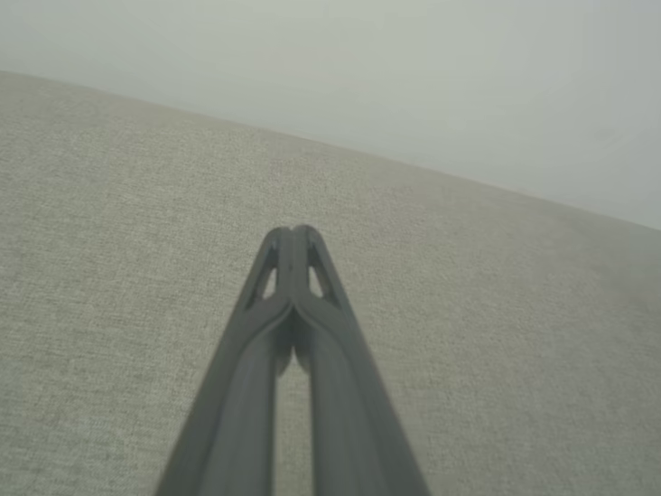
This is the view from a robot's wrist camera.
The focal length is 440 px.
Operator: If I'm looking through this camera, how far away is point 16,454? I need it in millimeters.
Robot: Roughly 162 millimeters.
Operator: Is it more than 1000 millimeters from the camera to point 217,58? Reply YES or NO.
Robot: NO.
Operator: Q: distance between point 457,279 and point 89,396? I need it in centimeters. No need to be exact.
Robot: Roughly 24 centimeters.
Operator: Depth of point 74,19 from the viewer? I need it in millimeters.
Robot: Roughly 517 millimeters.
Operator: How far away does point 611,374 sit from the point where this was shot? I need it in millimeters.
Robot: Roughly 301 millimeters.
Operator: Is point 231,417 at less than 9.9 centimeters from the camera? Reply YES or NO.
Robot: YES.
